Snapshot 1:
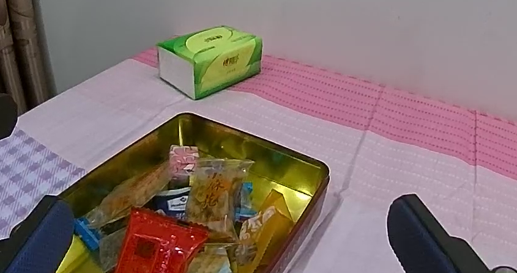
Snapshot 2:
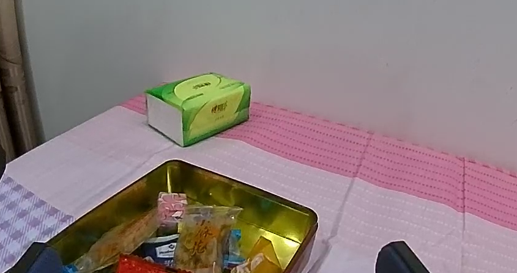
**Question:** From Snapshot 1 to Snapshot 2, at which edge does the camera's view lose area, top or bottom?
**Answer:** Bottom.

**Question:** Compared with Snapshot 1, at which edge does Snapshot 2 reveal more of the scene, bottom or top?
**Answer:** Top.

